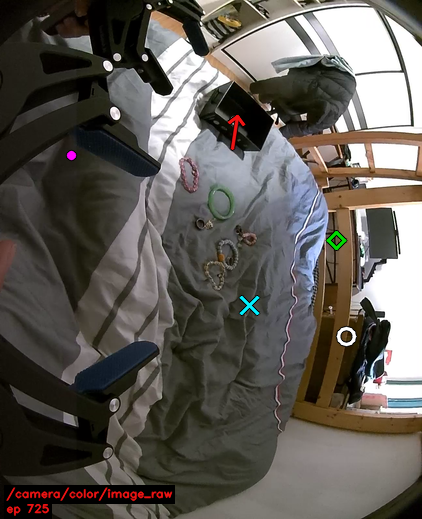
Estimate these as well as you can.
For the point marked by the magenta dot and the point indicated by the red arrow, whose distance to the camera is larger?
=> point indicated by the red arrow
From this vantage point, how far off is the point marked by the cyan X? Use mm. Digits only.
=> 448
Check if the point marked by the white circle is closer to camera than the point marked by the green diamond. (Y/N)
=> Y.
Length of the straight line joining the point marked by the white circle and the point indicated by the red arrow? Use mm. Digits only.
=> 946
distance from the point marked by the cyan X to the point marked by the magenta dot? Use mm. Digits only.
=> 445
